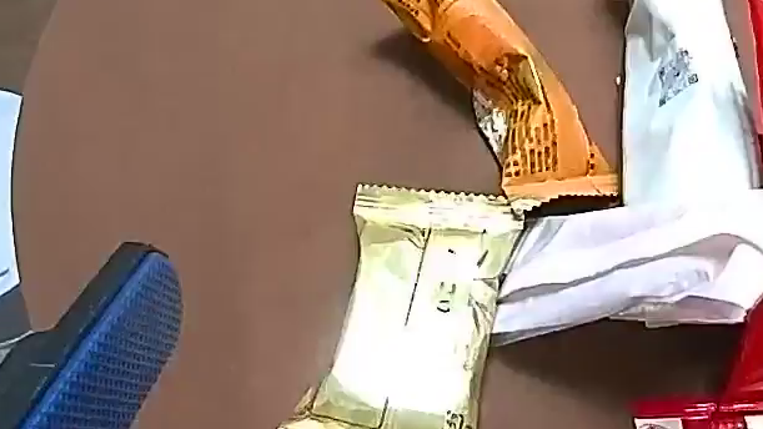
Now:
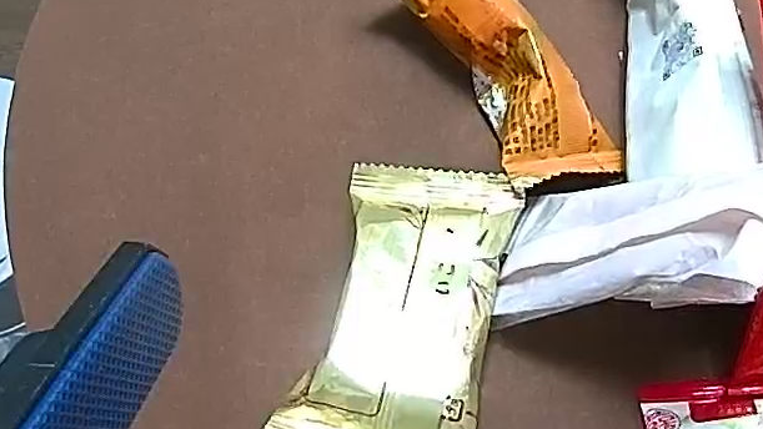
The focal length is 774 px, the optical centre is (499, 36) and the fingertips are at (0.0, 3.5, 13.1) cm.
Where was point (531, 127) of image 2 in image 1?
[530, 151]
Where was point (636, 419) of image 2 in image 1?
out of view
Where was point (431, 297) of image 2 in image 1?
[433, 315]
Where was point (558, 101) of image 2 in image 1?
[557, 126]
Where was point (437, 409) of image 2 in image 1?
[438, 424]
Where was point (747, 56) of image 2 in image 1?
[741, 84]
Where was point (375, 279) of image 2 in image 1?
[379, 297]
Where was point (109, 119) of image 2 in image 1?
[116, 138]
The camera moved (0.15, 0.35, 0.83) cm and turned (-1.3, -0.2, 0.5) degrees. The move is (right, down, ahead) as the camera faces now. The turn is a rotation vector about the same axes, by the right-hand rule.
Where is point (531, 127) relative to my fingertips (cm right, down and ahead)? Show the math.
Same point in image 1: (530, 151)
Lens distortion: small
Corrected for the turn = (530, 151) rotated by (1.3, 0.2, -0.5) degrees = (534, 133)
Parallax in y = 133 - 127 = 6 px, too small to triangulate
Depth ≈ 27.8 cm
Right of the camera = (x - centre x) × depth / focal length = (531 - 499) × 27.8 / 774 = 1.1 cm
Down from the camera = (y - centre y) × depth / focal length = (127 - 36) × 27.8 / 774 = 3.3 cm
From the fingertips = (right, down, depth) - fingertips = (1.1, 3.3, 27.8) - (0.0, 3.5, 13.1) = (1.1, -0.2, 14.7) cm
Between the fingers? no
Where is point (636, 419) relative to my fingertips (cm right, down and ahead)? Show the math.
Same point in image 1: out of view, so can't triangulate
Depth ≈ 21.6 cm
Right of the camera ≈ 4.2 cm
Down from the camera ≈ 11.9 cm
From the fingertips = (right, down, depth) - fingertips = (4.2, 11.9, 21.6) - (0.0, 3.5, 13.1) = (4.2, 8.4, 8.5) cm
Between the fingers? no
